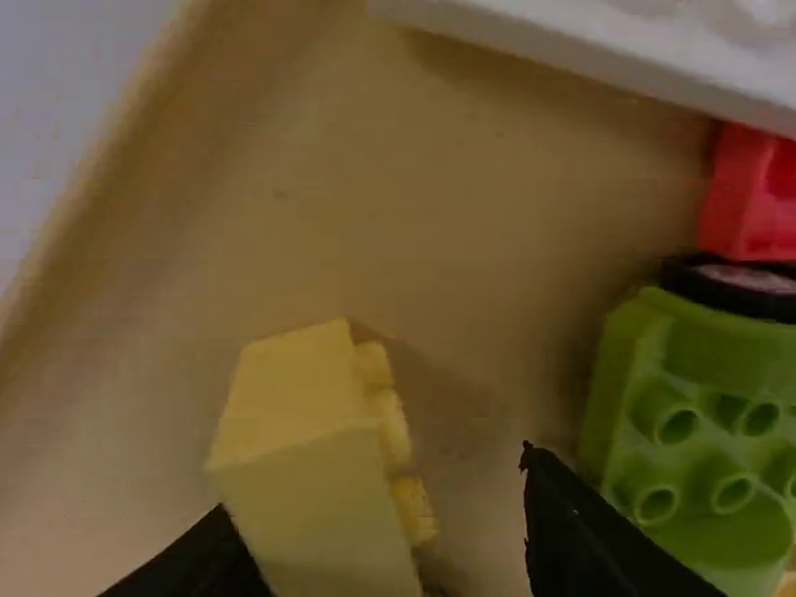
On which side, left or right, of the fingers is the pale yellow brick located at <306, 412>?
left
